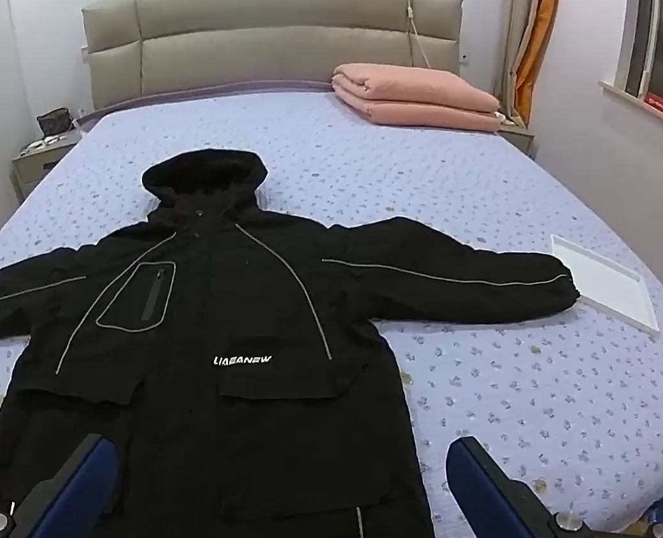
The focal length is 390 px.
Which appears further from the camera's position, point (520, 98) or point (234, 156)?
point (520, 98)

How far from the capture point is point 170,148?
111.9 cm

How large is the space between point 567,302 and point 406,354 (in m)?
0.36

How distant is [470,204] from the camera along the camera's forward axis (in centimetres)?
93.4

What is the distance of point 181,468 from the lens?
1.180 ft

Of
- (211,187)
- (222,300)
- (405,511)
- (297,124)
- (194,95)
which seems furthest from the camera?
(194,95)

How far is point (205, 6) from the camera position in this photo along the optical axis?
1.48 m

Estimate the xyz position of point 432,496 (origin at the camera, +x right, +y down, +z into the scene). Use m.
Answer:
(0.123, 0.251, 0.379)

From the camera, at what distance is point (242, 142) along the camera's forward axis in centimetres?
116.1

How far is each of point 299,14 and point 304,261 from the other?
1.55 meters

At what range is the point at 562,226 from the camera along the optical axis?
911 millimetres

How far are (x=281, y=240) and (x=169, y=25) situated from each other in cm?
154.8

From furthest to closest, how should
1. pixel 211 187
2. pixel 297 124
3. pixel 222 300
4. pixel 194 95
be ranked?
pixel 194 95 > pixel 297 124 > pixel 211 187 > pixel 222 300

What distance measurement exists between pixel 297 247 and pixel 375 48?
1525mm

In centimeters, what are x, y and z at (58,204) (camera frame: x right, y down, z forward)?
(-71.4, -20.1, 84.9)

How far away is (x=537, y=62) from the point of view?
5.946 ft

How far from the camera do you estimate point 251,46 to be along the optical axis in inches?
63.49

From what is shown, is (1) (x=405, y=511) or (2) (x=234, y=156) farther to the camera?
(2) (x=234, y=156)

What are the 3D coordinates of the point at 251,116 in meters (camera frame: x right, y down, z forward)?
(-0.285, -0.593, 1.396)

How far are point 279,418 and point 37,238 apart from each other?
2.423 ft

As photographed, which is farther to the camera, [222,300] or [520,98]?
[520,98]

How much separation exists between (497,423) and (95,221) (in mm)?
888

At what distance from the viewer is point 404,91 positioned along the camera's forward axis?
1351mm
